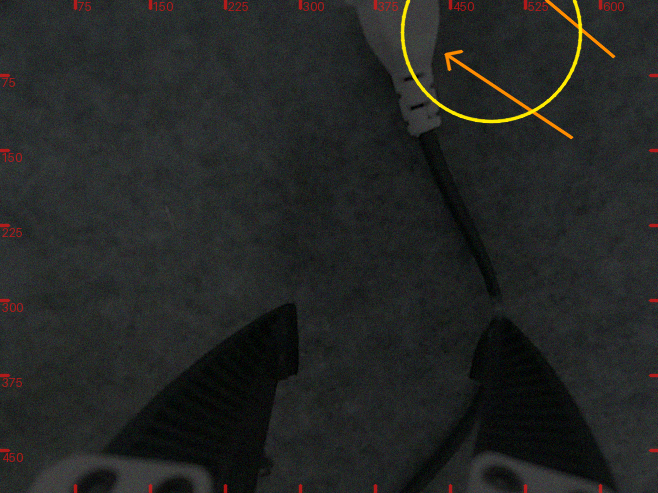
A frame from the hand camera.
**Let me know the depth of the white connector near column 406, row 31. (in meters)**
about 0.117 m

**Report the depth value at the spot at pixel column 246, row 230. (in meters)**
about 0.136 m

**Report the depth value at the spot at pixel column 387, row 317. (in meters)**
about 0.140 m

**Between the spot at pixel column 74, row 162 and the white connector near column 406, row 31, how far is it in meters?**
about 0.099 m

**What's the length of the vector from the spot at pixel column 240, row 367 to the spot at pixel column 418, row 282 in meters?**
about 0.060 m

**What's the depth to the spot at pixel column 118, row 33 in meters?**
about 0.128 m

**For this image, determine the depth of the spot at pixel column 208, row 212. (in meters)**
about 0.135 m

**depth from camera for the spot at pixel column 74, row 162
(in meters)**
about 0.134 m

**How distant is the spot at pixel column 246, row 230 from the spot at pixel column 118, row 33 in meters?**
about 0.064 m

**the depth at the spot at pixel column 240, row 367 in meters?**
about 0.102 m

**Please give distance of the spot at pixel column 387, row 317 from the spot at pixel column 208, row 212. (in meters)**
about 0.062 m

